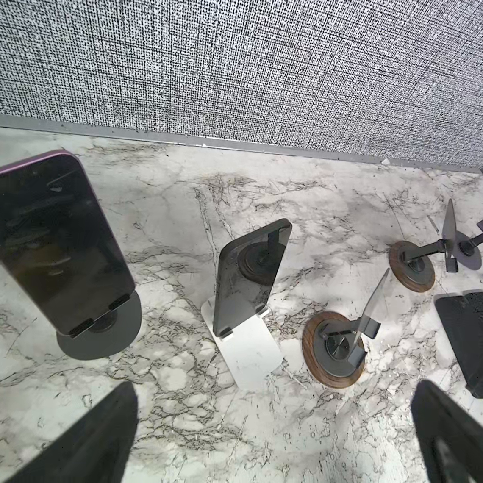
If this photo were printed on thin paper and viewed through the back against a light, would the purple-edged phone at (29, 204) appear to the right or left of the black phone at (251, 256)?
Right
If you had to point to where the dark round stand at (110, 335) isn't, would you point right or left of centre?
Right
